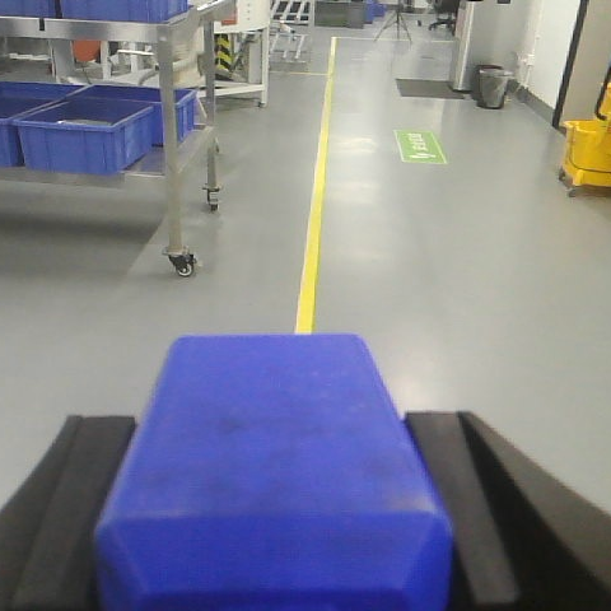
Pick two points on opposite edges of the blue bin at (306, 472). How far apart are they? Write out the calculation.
Real size ~ 4.1 cm
Edges: (119, 472), (427, 472)
Apparent size = 427 - 119 = 308 px
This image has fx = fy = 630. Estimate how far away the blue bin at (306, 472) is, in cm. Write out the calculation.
Distance = focal length * real size / apparent size = 630 * 4.1 / 308 = 8.4 cm
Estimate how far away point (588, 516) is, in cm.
7.9
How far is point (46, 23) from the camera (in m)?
1.951
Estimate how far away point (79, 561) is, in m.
0.075
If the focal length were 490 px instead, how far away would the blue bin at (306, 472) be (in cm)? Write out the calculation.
Distance = focal length * real size / apparent size = 490 * 4.1 / 308 = 6.5 cm
